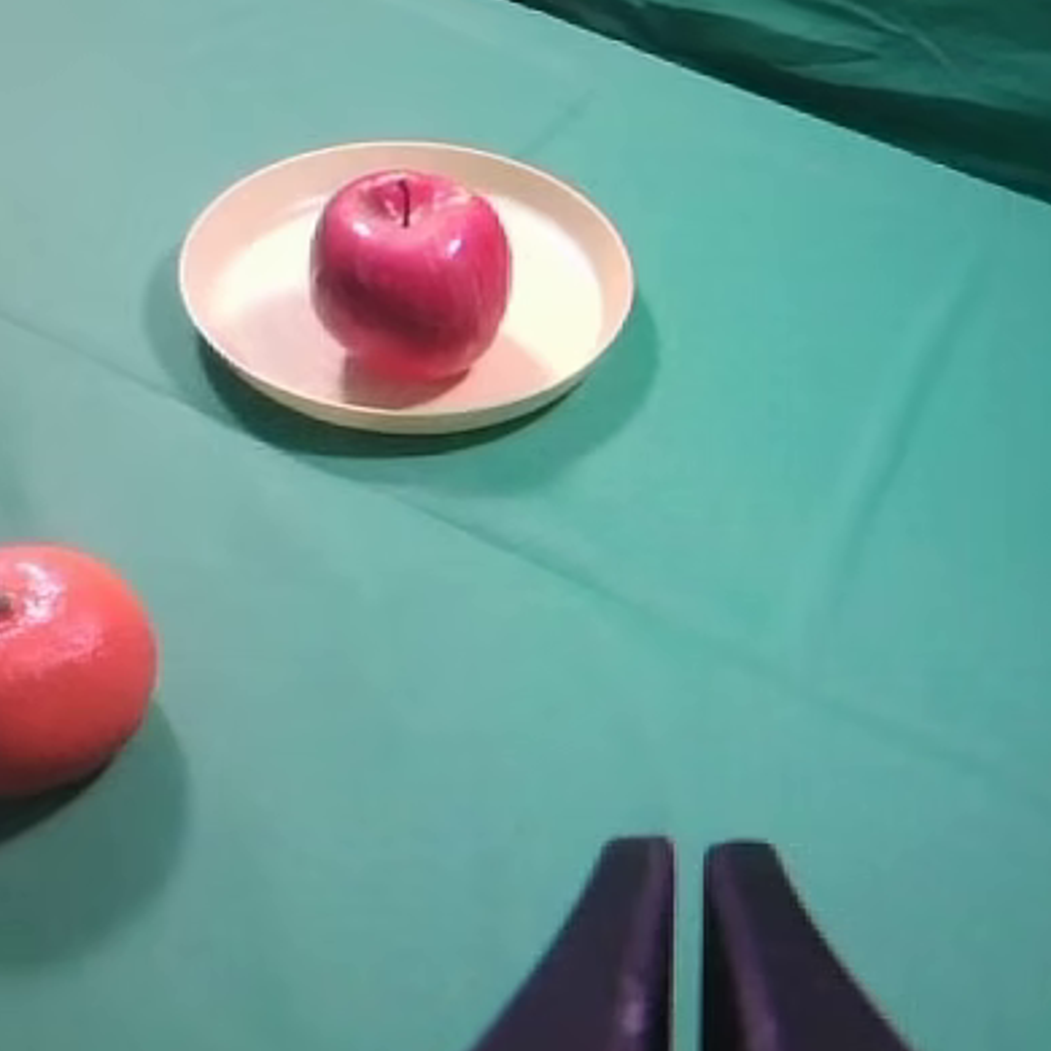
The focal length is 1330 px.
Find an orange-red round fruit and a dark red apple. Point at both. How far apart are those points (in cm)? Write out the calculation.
Orange-red round fruit: at (17, 666), depth: about 36.9 cm
Dark red apple: at (410, 270), depth: about 48.4 cm
Offset in the image plane: about 15.9 cm
Depth offset = 48.4 - 36.9 = 11.5 cm
Straight-line distance = sqrt(offset in the image plane^2 + depth offset^2) = sqrt(15.9^2 + 11.5^2) = 19.6 cm
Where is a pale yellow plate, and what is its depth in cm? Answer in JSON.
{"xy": [249, 276], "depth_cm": 56.2}
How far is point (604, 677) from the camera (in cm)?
45.8
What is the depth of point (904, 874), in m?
0.42
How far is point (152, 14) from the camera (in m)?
0.69
